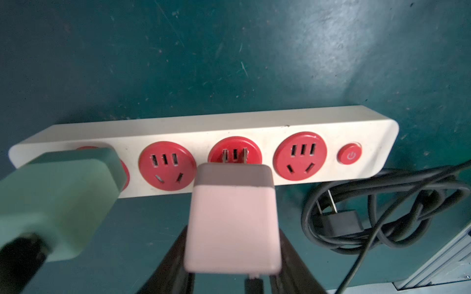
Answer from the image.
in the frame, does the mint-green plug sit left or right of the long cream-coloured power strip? left
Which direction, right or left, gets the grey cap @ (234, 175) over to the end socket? left
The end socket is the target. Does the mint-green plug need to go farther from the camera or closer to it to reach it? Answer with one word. farther
